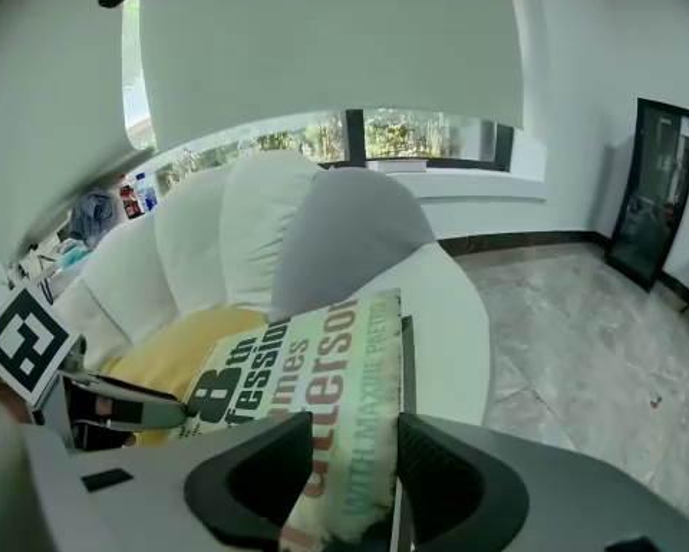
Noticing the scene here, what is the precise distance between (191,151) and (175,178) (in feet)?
0.56

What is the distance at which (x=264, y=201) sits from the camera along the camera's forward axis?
1.351 feet

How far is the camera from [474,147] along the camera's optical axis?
122.6 cm

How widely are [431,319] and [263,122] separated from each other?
1195mm

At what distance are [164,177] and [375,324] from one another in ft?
4.73

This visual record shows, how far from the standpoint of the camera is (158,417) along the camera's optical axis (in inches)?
4.99

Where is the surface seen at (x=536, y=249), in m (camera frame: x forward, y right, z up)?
(1.048, 1.134, 0.198)

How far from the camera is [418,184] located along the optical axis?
2.660ft

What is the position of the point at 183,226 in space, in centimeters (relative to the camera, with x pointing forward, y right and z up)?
(44.3, -37.5, 12.6)

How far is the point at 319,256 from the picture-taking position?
0.32 meters

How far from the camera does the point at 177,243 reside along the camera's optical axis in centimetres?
43.9

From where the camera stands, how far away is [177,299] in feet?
1.43

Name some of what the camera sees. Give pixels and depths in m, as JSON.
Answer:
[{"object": "book", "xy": [309, 360], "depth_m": 0.129}]

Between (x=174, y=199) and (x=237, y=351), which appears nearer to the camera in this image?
(x=237, y=351)

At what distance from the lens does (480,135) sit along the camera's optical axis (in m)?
1.18

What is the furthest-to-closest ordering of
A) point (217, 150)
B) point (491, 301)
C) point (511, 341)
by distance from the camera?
point (217, 150) → point (491, 301) → point (511, 341)

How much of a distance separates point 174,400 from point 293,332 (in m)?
0.14

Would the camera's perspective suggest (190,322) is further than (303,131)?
No
